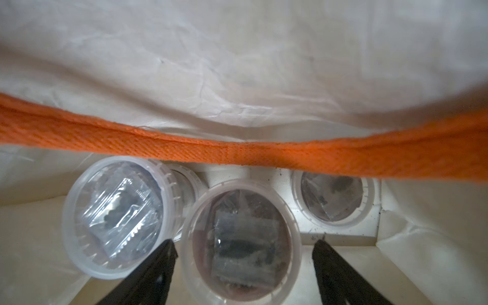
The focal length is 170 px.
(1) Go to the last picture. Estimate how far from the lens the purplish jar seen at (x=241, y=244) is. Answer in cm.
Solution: The depth is 10 centimetres.
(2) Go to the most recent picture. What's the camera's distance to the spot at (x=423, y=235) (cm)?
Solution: 15 centimetres, roughly.
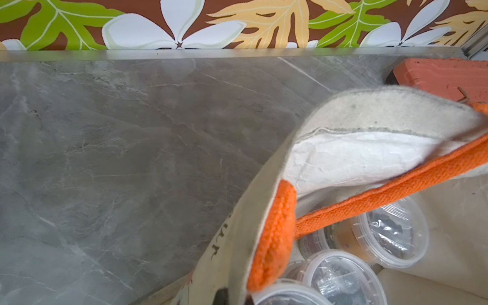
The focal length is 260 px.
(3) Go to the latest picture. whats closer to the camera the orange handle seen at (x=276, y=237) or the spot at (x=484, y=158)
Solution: Looks like the orange handle seen at (x=276, y=237).
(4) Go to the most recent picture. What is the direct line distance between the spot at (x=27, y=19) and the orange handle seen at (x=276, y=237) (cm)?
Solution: It's about 44 centimetres.
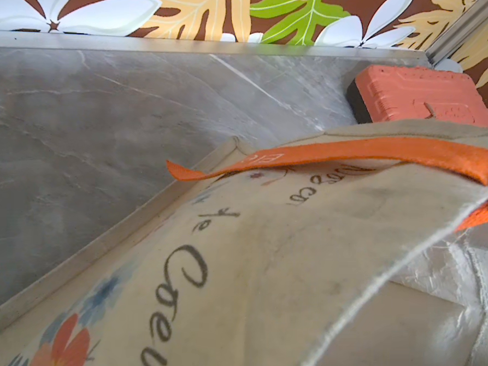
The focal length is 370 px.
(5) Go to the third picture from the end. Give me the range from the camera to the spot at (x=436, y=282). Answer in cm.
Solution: 14 centimetres from the camera.
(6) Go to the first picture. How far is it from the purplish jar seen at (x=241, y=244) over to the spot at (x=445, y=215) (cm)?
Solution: About 16 centimetres, straight-line.
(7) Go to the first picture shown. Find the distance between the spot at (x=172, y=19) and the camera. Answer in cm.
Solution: Roughly 5 centimetres from the viewpoint.
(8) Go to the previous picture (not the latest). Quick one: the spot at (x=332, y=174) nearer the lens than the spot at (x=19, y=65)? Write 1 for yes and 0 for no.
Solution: 1
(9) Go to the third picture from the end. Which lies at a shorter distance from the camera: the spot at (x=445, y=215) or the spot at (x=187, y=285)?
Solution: Closer: the spot at (x=187, y=285)
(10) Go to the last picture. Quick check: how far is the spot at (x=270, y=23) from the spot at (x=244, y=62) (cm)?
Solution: Around 9 centimetres, point to point.
